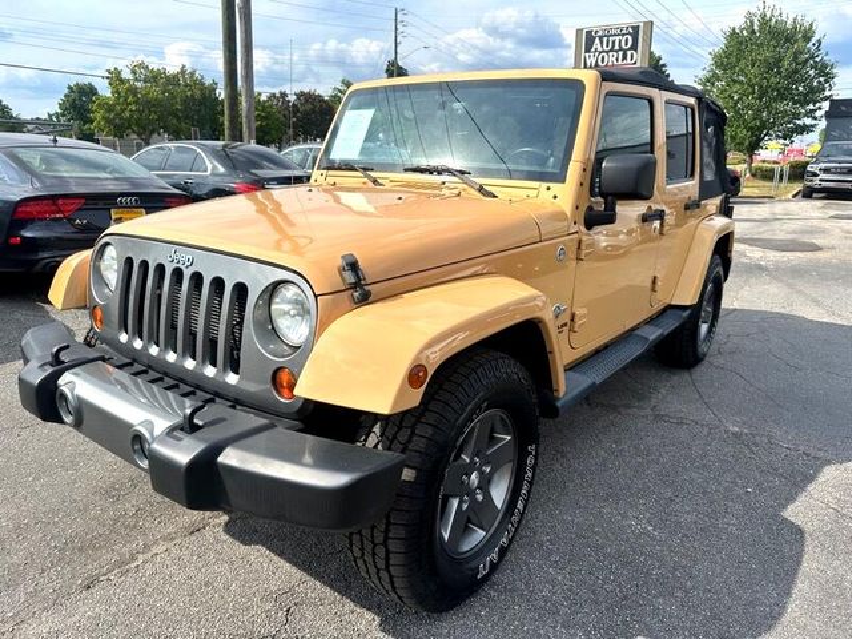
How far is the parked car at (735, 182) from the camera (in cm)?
601.8
